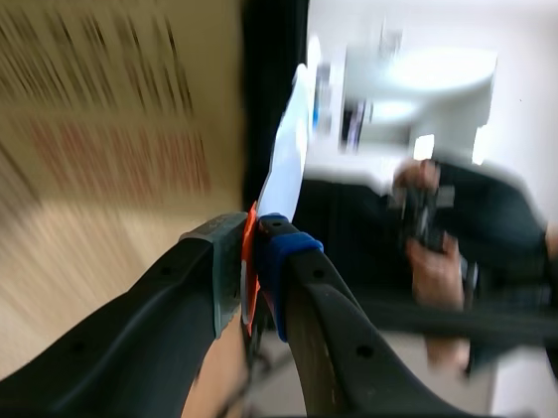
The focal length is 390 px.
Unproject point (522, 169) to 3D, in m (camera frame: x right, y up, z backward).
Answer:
(1.510, 0.246, -2.347)

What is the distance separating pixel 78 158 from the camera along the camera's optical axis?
0.149m

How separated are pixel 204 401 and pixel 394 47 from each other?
7.940 feet

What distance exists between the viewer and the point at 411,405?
0.054 metres

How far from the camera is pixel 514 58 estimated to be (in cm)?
226.9

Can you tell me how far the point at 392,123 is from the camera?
2612 mm

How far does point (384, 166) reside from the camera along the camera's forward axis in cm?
252.5

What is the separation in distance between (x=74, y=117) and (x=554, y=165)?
2807 mm

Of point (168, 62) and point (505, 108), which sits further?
point (505, 108)

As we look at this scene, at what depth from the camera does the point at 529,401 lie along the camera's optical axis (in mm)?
2339

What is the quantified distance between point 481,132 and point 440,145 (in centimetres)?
26.1

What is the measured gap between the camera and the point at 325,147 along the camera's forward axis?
255.1cm

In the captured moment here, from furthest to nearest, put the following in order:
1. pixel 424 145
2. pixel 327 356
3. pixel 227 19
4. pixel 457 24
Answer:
pixel 424 145
pixel 457 24
pixel 227 19
pixel 327 356

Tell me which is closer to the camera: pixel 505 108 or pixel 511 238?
pixel 511 238

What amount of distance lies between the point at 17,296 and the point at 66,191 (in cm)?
5.3

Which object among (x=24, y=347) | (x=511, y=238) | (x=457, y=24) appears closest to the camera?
(x=24, y=347)

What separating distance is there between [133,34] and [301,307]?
0.086 meters

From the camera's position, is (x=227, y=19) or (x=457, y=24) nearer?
(x=227, y=19)

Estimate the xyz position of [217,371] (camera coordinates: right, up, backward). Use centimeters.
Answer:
(-8.7, -23.1, -54.7)

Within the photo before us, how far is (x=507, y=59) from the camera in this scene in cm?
227.7

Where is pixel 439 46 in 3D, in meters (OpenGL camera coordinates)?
(0.978, 0.993, -2.341)

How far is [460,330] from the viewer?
73.6 cm
